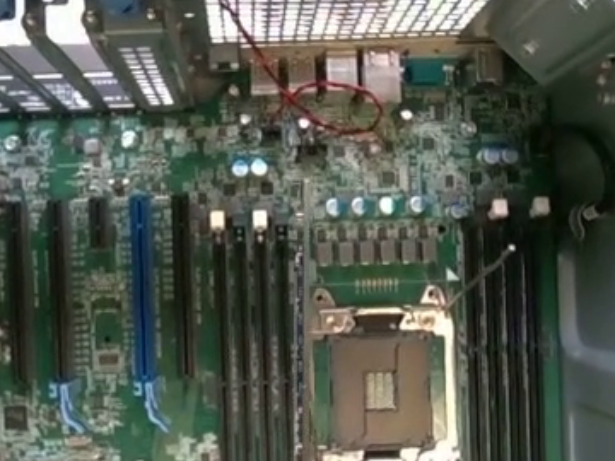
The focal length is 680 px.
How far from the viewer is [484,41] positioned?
1.061 ft

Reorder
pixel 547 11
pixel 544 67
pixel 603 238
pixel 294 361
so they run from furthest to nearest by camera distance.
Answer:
1. pixel 294 361
2. pixel 603 238
3. pixel 544 67
4. pixel 547 11

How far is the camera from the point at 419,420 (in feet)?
1.110

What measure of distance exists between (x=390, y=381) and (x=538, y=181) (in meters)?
0.126

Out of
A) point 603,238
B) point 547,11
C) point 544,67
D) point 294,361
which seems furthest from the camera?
point 294,361

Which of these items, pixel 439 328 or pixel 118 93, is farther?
pixel 439 328

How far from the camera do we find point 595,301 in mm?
323

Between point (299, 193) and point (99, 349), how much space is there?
127 millimetres

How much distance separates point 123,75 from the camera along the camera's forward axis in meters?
0.278

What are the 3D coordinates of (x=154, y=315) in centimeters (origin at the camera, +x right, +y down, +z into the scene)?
(-7.7, 4.2, 33.0)

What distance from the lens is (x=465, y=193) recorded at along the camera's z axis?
34.9cm

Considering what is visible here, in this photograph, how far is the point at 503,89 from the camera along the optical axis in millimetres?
355

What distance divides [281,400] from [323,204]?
10.1 centimetres

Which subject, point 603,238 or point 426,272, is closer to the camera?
point 603,238

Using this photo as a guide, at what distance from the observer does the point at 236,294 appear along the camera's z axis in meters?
0.334

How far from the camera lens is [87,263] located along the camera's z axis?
1.083 ft

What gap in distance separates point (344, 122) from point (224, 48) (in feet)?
0.239

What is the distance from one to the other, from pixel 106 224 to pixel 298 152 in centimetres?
10.2

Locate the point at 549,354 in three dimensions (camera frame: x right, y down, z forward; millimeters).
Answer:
(121, 63, 346)

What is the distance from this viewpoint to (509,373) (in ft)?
1.123

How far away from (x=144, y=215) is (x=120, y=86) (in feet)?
0.212

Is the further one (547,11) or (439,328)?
(439,328)

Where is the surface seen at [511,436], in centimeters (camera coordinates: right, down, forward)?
(10.2, 10.4, 34.1)
